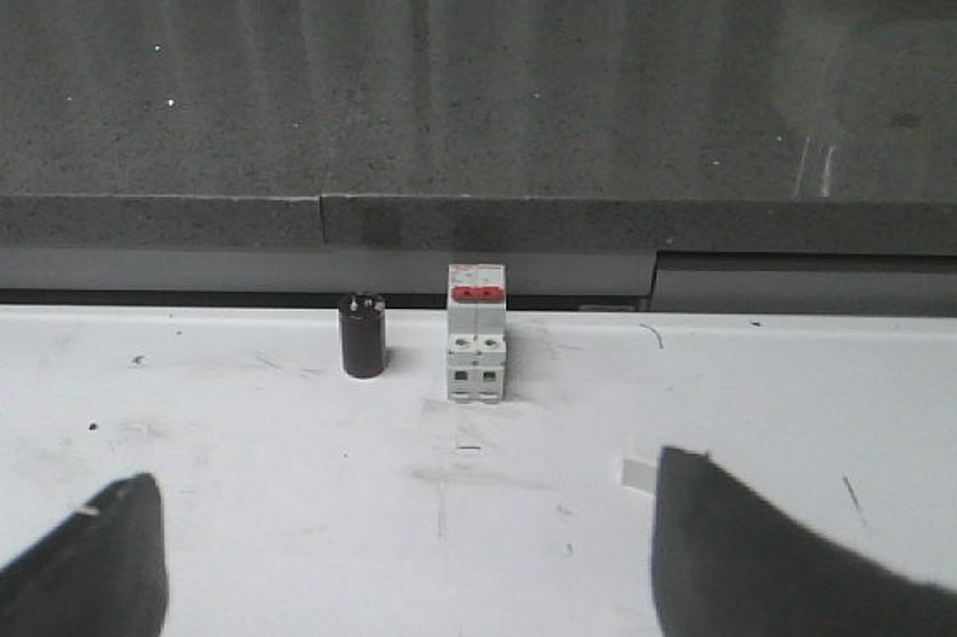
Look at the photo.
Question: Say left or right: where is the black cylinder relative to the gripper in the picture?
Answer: left

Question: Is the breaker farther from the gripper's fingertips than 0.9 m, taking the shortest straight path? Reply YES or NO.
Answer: NO

